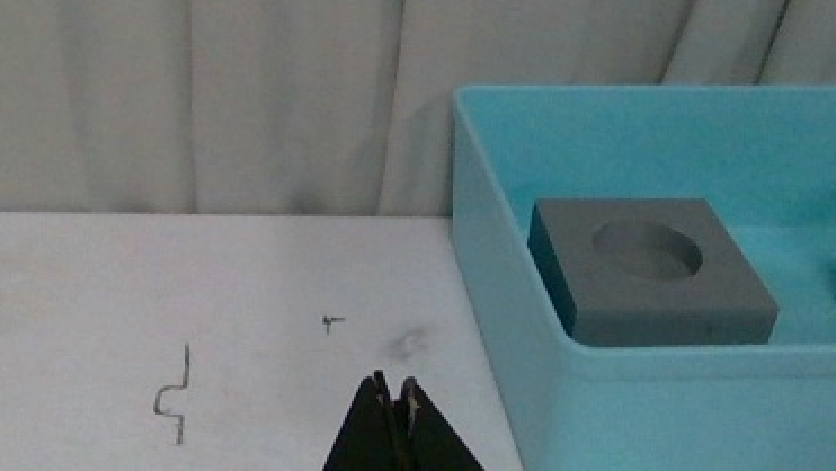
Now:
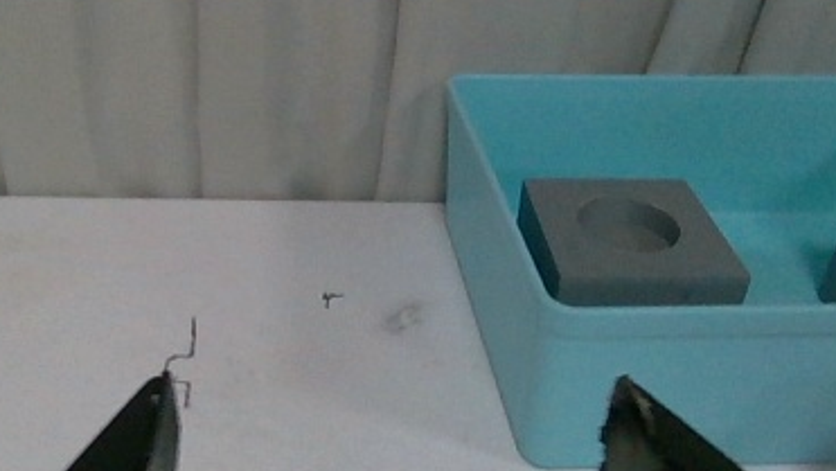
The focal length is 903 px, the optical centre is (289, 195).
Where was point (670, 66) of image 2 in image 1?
[687, 75]
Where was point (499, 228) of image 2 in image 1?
[509, 250]
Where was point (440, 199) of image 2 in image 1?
[446, 214]
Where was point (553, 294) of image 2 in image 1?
[569, 330]
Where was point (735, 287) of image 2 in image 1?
[762, 320]
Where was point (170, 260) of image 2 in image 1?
[162, 280]
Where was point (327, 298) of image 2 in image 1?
[328, 322]
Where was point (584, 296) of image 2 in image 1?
[602, 334]
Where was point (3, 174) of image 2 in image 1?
out of view
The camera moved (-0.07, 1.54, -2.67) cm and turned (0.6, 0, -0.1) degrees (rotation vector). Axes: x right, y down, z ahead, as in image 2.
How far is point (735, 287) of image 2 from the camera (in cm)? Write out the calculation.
Match in image 1: (762, 320)
Lens distortion: small
With the camera's turn undone = (762, 320) rotated by (-0.6, 0, 0.1) degrees = (762, 330)
Disparity in y = 330 - 287 = 43 px
Pixels from centre = 330 - 195 = 135 px
Depth = (focal length * move down - pixels from centre * move ahead) / disparity = (903 * 1.54 - 135 * (-2.67)) / 43 = (1390.62 - (-360.45)) / 43 = 1751.07 / 43 = 40.7 cm
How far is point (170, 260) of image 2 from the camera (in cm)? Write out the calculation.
Match in image 1: (162, 280)
Lens distortion: small
With the camera's turn undone = (162, 280) rotated by (-0.6, 0, 0.1) degrees = (162, 289)
Disparity in y = 289 - 260 = 29 px
Pixels from centre = 289 - 195 = 94 px
Depth = (focal length * move down - pixels from centre * move ahead) / disparity = (903 * 1.54 - 94 * (-2.67)) / 29 = (1390.62 - (-250.98)) / 29 = 1641.6 / 29 = 56.6 cm
